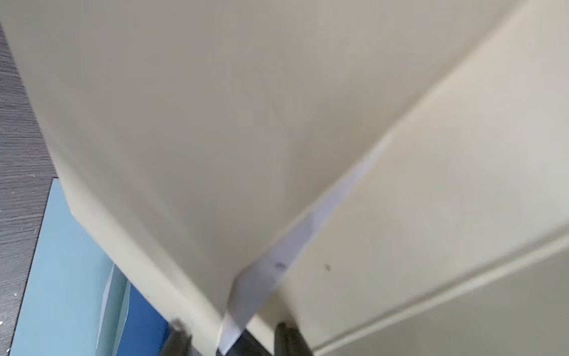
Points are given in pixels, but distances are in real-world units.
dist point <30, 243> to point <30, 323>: 2.9 inches
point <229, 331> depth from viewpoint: 4.1 inches
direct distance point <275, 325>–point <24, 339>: 13.0 inches
